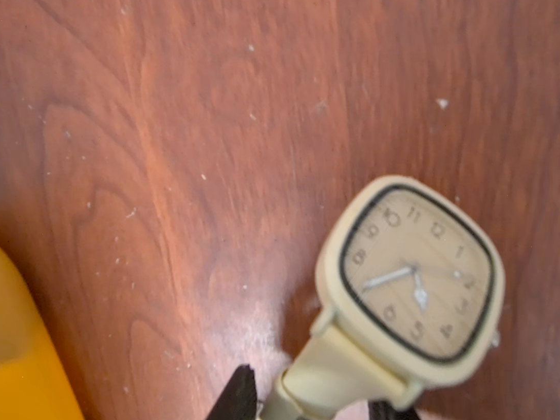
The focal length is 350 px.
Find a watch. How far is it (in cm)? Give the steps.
Location: (408, 270)
Endpoints: (320, 313), (474, 371)
Size in pixels = √((474 - 320)² + (371 - 313)²) = 165 px
True size ≈ 2.8 cm
Distance from the camera = focal length × true size / size in pixels = 350 × 2.8 / 165 = 5.9 cm
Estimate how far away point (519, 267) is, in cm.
7.8
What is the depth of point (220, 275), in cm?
10.4
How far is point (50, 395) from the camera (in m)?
0.124
